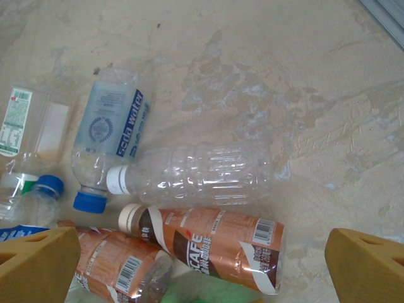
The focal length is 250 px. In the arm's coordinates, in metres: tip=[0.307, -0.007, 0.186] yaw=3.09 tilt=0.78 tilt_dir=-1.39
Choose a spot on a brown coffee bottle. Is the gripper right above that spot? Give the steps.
Brown coffee bottle: pixel (208, 247)
Where the gripper would land: (235, 230)
Offset right in the image: about -0.022 m
Offset up in the image: about -0.013 m
Image right, in the arm's axes = (cos(yaw), sin(yaw)) = (cos(3.09), sin(3.09)) = (-0.999, 0.052)
Image up, in the arm's axes = (-sin(yaw), cos(yaw)) = (-0.052, -0.999)
Move = offset right * image right + offset up * image up = -0.022 * (-0.999, 0.052) + (-0.013) * (-0.052, -0.999) = (0.023, 0.012) m
Goal = tip + move = (0.307, -0.007) + (0.023, 0.012) = (0.330, 0.005) m
Length of the move = sqrt(0.023^2 + 0.012^2) = 0.026 m
Lined up (within 0.02 m)? 0.026 >= 0.02, so no
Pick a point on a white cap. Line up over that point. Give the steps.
White cap: pixel (117, 180)
Where the gripper would land: (235, 230)
Offset right in the image: about -0.118 m
Offset up in the image: about 0.047 m
Image right, in the arm's axes = (cos(yaw), sin(yaw)) = (cos(3.09), sin(3.09)) = (-0.999, 0.052)
Image up, in the arm's axes = (-sin(yaw), cos(yaw)) = (-0.052, -0.999)
Move = offset right * image right + offset up * image up = -0.118 * (-0.999, 0.052) + 0.047 * (-0.052, -0.999) = (0.115, -0.053) m
Goal = tip + move = (0.307, -0.007) + (0.115, -0.053) = (0.422, -0.060) m
Length of the move = sqrt(0.115^2 + (-0.053)^2) = 0.127 m
Lined up already (within 0.02 m)? 0.127 >= 0.02, so no
